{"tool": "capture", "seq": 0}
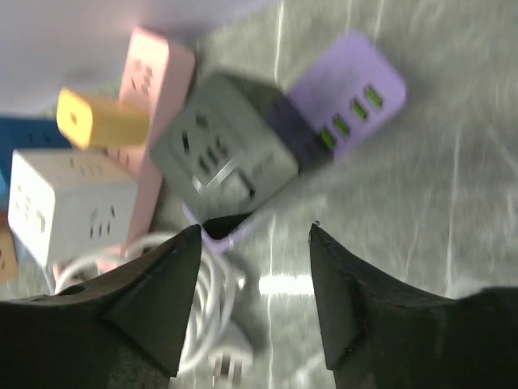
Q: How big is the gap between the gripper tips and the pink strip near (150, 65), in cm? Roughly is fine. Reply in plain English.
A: The pink strip near (150, 65) sits 15 centimeters from the gripper's fingertips.
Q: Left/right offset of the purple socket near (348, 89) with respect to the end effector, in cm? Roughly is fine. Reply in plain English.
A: The side-to-side move that centers the gripper on the purple socket near (348, 89) is 5 centimeters to the right.
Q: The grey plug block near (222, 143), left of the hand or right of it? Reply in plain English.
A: To grasp the grey plug block near (222, 143), the jaws have to slide left.
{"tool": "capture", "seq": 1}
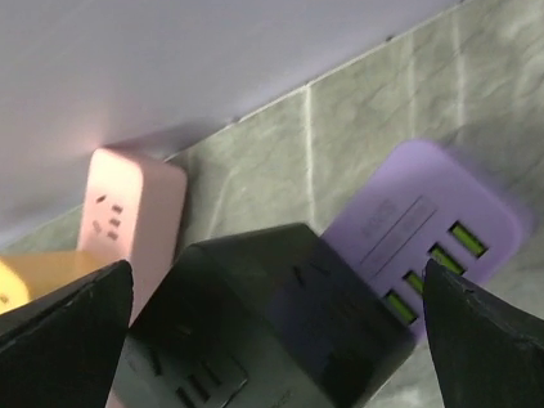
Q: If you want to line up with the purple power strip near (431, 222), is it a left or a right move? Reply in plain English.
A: The lateral correction needed for the purple power strip near (431, 222) is to the right.
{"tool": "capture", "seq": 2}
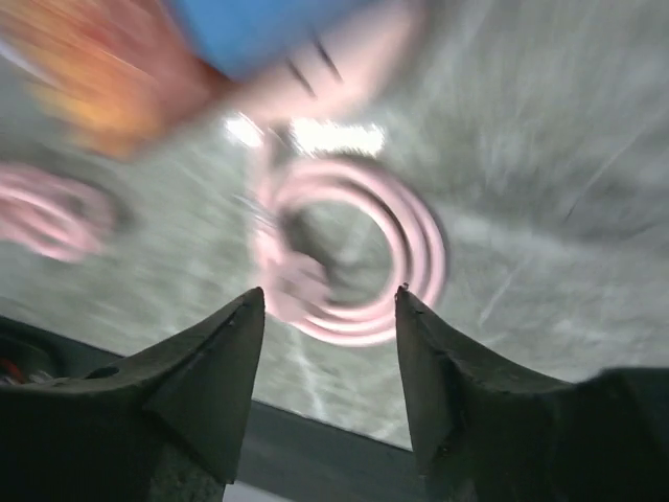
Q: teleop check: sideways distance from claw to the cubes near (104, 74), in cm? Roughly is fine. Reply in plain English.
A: The side offset from the fingertips to the cubes near (104, 74) works out to 6 centimeters to the left.
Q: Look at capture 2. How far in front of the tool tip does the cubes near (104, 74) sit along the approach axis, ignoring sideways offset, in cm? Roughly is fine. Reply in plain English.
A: The approach depth from the fingertips to the cubes near (104, 74) is about 3 centimeters.
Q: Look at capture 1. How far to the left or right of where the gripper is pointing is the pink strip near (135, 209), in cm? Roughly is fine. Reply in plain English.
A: The arm's lateral step to align the jaws with the pink strip near (135, 209) is 6 centimeters to the left.
